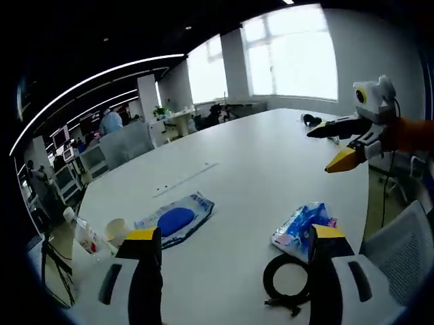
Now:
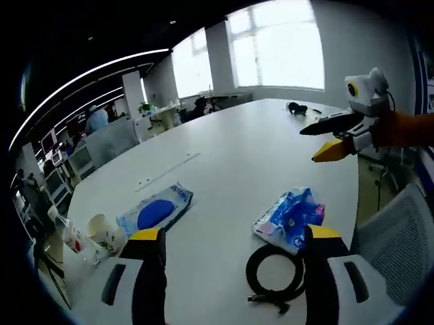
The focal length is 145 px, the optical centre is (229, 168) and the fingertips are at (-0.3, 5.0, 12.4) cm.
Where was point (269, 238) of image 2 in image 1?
[285, 248]
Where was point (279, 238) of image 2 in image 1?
[295, 249]
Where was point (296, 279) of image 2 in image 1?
[308, 285]
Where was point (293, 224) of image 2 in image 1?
[308, 236]
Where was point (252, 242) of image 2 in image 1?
[269, 252]
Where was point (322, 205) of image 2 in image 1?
[334, 219]
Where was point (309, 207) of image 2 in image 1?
[322, 220]
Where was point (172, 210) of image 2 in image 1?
[193, 219]
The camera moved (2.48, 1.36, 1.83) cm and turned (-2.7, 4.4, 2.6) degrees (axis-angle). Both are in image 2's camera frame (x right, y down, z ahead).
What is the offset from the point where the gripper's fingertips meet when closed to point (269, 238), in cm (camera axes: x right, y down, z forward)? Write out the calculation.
Same point in image 1: (285, 248)
Lens distortion: too large to triangulate
Depth by eye ≈ 21.7 cm
Right of the camera ≈ 6.6 cm
Down from the camera ≈ 11.9 cm
From the fingertips = (right, down, depth) - fingertips = (6.6, 11.9, 21.7) - (-0.3, 5.0, 12.4) = (6.9, 6.9, 9.3) cm
Between the fingers? no
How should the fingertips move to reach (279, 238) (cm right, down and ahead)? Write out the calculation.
Same point in image 1: (295, 249)
Lens distortion: too large to triangulate
Depth by eye ≈ 20.1 cm
Right of the camera ≈ 7.9 cm
Down from the camera ≈ 11.3 cm
From the fingertips = (right, down, depth) - fingertips = (7.9, 11.3, 20.1) - (-0.3, 5.0, 12.4) = (8.2, 6.3, 7.7) cm
Between the fingers? no
